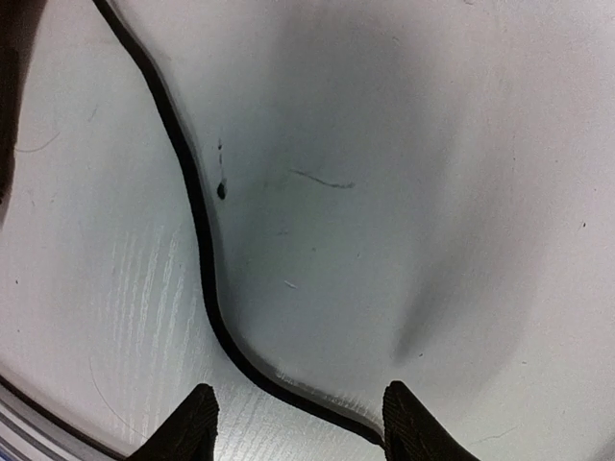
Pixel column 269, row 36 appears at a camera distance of 86 millimeters.
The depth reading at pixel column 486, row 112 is 87 millimeters.
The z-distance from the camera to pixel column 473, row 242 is 95 millimeters.
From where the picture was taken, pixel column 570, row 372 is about 103 millimeters away.
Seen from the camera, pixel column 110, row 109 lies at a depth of 92 millimeters.
